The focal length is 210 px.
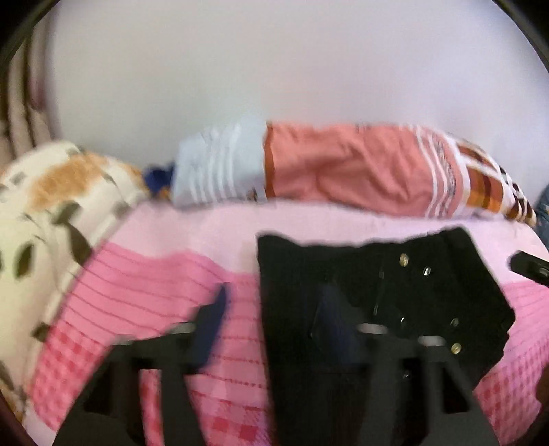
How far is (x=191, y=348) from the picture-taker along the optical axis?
2.61 inches

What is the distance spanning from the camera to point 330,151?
29.0 centimetres

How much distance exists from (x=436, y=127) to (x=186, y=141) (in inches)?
21.45

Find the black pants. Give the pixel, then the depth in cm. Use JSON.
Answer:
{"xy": [384, 309], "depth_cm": 15.2}

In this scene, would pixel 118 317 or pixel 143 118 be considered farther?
pixel 143 118

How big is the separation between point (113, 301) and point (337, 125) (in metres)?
0.449

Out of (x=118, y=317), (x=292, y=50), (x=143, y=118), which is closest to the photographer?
(x=118, y=317)

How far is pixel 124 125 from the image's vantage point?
381mm

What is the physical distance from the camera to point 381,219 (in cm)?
30.1

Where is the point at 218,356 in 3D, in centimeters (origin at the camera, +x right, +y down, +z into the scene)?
(-5.0, 11.1, 15.6)

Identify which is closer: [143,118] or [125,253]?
[125,253]

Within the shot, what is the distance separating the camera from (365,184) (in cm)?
29.9

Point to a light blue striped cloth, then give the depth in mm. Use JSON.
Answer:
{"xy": [220, 172], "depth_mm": 290}

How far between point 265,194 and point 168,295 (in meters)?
0.198

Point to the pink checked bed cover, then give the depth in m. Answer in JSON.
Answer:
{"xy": [144, 309], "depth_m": 0.178}

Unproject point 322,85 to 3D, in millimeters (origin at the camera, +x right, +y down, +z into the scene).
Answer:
(90, -282, 332)

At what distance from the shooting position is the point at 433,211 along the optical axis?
29.6cm

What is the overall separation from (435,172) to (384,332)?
334 millimetres

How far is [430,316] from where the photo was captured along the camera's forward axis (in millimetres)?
139

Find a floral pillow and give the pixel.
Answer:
(51, 213)

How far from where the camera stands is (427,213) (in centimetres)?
29.9
